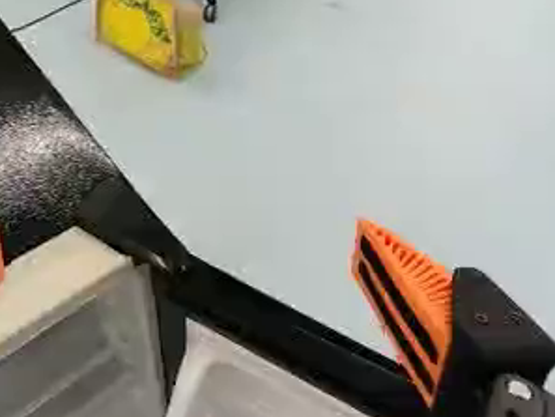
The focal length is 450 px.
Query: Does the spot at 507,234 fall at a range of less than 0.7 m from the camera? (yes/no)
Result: No
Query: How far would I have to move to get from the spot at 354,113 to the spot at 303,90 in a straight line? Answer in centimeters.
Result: ~19.5 cm
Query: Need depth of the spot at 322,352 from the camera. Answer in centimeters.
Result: ~32.9 cm
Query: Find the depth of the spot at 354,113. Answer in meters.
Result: ~1.630 m
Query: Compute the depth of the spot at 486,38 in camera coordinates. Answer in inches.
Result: ~78.3 in
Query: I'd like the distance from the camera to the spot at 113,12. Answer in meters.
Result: ~1.501 m
